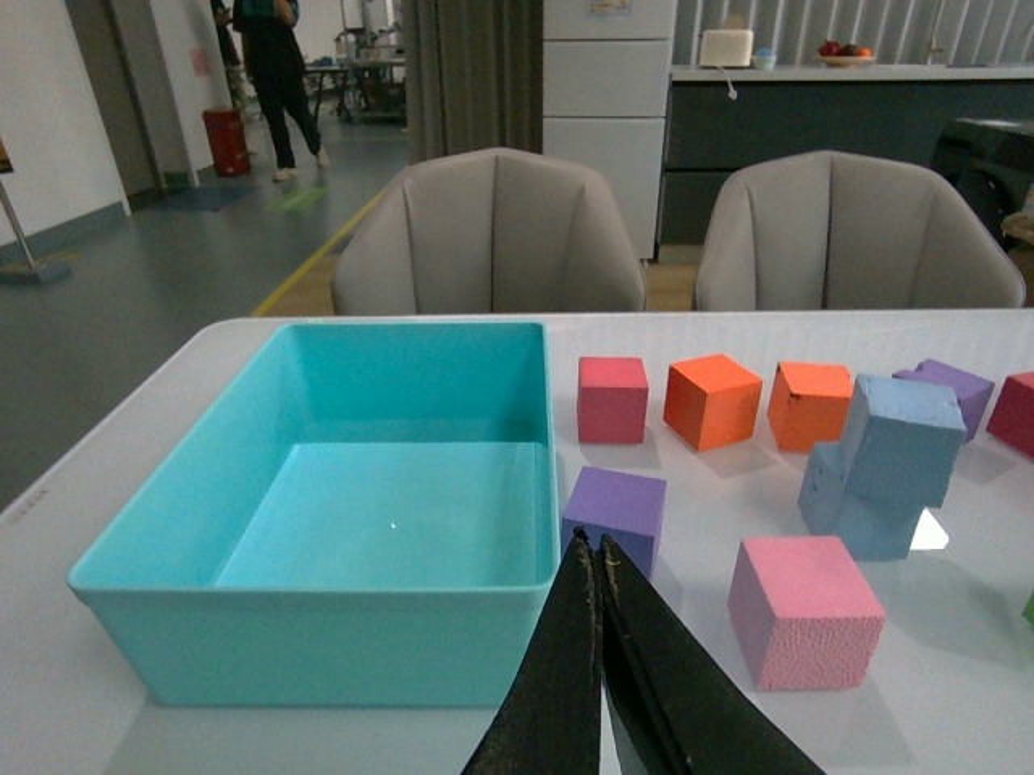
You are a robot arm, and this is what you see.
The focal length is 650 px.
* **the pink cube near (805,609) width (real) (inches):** 3
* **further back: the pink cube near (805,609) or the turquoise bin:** turquoise bin
